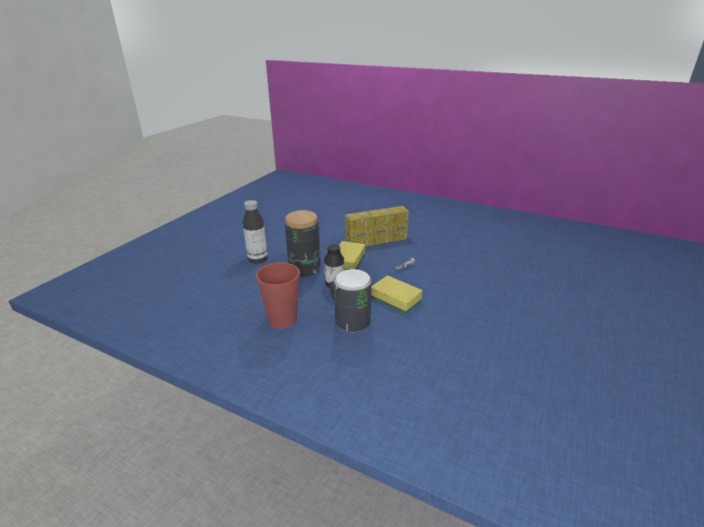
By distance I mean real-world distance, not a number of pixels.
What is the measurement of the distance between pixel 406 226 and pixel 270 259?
383 millimetres

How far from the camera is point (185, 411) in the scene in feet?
6.00

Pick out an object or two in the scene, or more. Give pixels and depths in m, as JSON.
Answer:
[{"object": "bottle", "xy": [254, 234], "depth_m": 1.101}, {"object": "sponge", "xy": [396, 294], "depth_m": 0.968}, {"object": "can", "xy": [352, 300], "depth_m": 0.858}, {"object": "jar", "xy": [303, 242], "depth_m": 1.035}]

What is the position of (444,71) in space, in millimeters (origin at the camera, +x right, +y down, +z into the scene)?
(277, -578, 1343)

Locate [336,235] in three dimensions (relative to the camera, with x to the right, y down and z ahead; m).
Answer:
(-0.046, -0.082, 1.284)

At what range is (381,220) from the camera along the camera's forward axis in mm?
1200

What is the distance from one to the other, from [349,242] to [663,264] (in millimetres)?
797

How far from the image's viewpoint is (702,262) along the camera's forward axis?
1.14 metres

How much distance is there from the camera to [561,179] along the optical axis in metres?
1.33

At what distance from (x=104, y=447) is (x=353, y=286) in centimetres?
141.7

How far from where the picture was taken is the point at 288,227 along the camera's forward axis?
1034 millimetres

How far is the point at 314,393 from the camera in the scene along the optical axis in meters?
0.76

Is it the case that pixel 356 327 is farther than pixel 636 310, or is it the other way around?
pixel 636 310

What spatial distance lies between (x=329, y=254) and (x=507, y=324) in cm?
41.1

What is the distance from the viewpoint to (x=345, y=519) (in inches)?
56.83

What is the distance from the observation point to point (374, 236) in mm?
1216

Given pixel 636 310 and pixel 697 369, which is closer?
pixel 697 369
